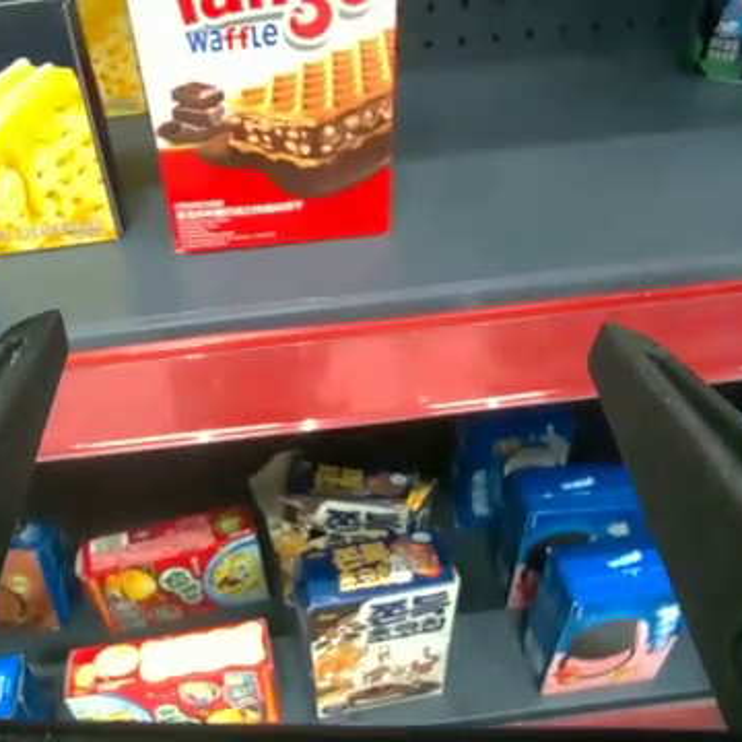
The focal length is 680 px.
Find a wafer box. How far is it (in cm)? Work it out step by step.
Position in the image: (271, 73)
Edges: (153, 126), (392, 126)
Size in the image = 392 - 153 = 239 px
Real size ≈ 9.5 cm
Depth = focal length × real size / size in the image = 680 × 9.5 / 239 = 27.0 cm
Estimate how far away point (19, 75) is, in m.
0.268
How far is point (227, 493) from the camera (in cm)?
60.8
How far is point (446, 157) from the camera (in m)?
0.367
